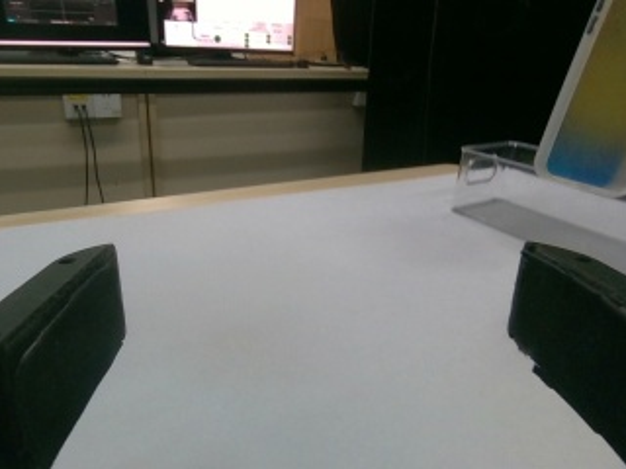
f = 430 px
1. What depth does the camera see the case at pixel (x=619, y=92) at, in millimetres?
300 mm
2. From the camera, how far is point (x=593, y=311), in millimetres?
78 mm
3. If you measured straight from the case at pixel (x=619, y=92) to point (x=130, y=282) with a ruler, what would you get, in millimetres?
366 mm
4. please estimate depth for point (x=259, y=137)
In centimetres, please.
171.1 cm
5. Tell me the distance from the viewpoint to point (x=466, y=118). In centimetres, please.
136.9 cm
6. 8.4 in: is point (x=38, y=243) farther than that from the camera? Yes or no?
Yes
